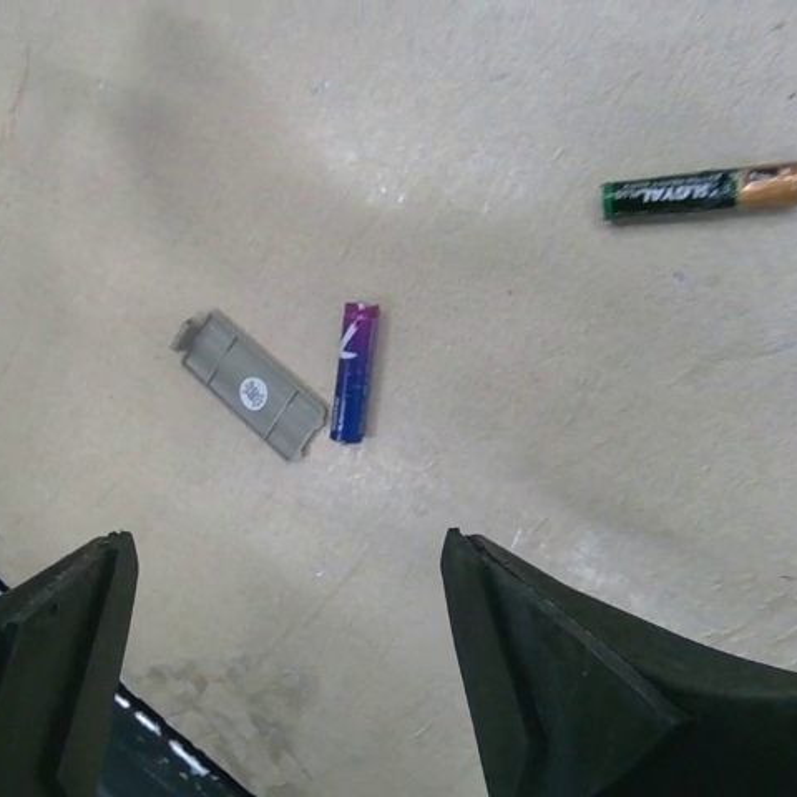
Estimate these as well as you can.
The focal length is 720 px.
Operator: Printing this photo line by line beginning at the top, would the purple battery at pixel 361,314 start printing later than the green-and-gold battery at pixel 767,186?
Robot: yes
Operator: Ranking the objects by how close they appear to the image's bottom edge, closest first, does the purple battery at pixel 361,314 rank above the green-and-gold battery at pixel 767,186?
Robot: yes
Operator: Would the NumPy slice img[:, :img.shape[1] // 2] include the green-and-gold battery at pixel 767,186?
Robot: no
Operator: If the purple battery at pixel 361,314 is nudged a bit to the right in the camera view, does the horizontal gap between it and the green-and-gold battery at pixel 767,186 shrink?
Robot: yes
